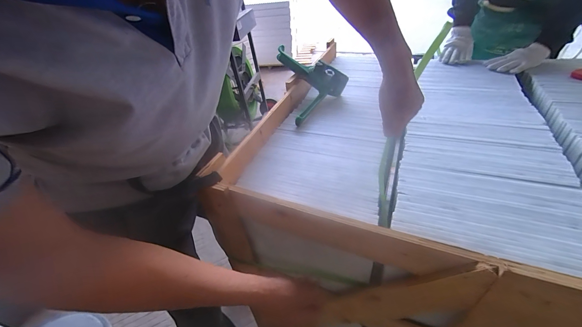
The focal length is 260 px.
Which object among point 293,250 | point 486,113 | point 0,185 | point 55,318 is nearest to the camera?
point 0,185

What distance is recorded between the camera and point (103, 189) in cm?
40.5

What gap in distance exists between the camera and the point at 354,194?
53.0cm

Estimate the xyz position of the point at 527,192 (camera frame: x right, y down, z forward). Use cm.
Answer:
(44.5, 5.4, 49.2)

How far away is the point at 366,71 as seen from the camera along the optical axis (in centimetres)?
100.3

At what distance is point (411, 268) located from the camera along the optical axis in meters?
0.408

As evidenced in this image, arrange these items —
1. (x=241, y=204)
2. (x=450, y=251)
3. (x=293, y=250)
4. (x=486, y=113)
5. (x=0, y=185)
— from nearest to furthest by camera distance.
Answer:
(x=0, y=185) < (x=450, y=251) < (x=241, y=204) < (x=293, y=250) < (x=486, y=113)

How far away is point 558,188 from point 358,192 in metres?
0.366

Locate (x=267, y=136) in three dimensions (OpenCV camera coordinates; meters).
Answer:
(-0.064, -0.073, 0.716)

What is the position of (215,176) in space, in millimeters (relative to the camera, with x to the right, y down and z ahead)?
(-144, 26, 500)

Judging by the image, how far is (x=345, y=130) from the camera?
0.730m

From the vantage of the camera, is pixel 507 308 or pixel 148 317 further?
pixel 148 317

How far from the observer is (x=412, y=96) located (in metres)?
0.477

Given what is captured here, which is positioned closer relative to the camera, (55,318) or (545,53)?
(545,53)

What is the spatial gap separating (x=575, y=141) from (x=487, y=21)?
746 millimetres

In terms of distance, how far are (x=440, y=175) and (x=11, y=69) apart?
0.625 meters

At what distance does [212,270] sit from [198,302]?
44 millimetres

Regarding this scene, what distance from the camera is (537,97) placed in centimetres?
80.3

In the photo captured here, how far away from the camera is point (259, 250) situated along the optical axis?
1.969ft

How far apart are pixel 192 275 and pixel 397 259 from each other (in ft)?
1.001

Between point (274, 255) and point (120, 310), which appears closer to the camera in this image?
point (120, 310)

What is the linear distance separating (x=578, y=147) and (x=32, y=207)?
95.8 centimetres

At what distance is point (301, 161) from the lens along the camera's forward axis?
62.5 cm
